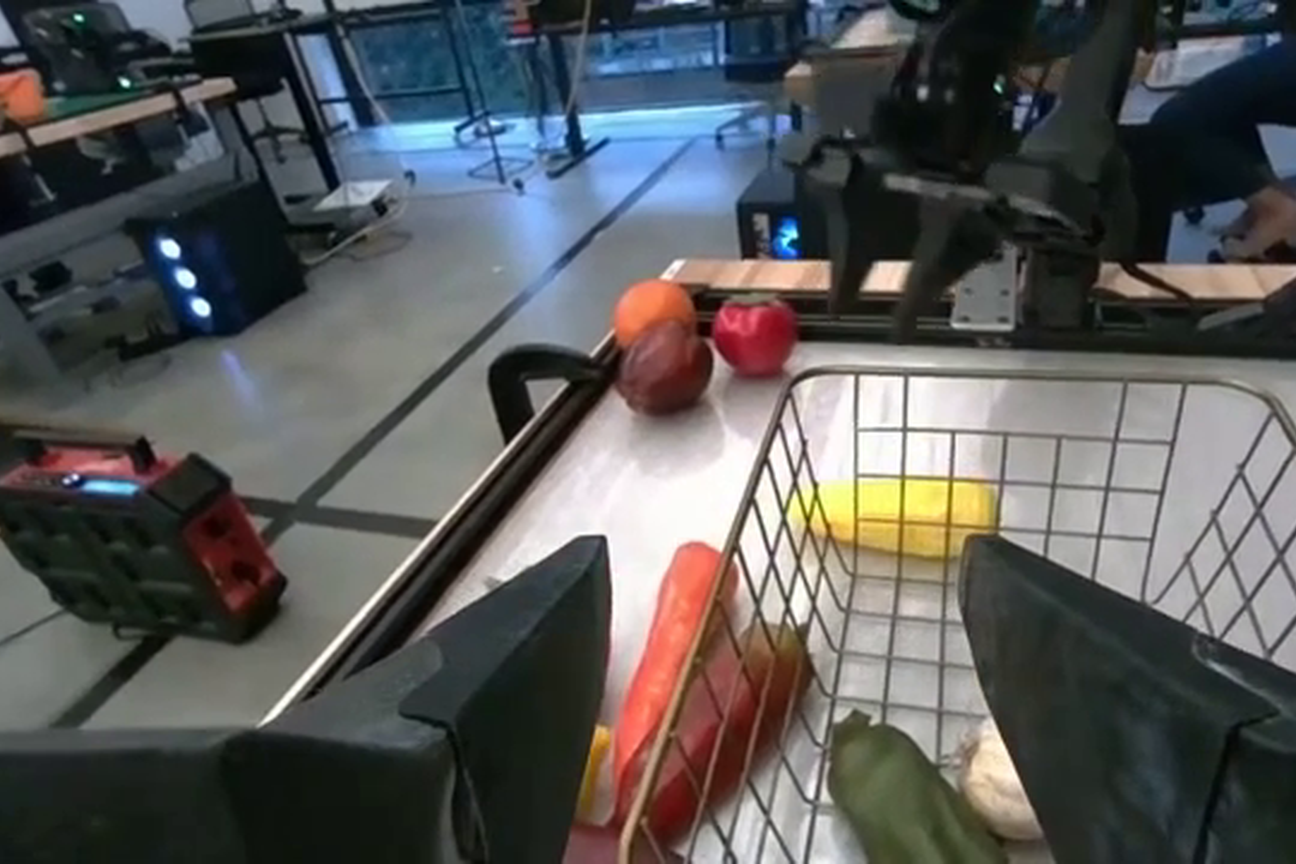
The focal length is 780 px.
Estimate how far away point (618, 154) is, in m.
4.795
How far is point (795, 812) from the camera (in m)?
0.336
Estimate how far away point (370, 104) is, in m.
5.161
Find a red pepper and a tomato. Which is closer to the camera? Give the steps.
Red pepper: pixel (687, 586), depth ~ 41.1 cm
Tomato: pixel (757, 322), depth ~ 61.8 cm
Compare the depths: 41.1 < 61.8
Closer: red pepper
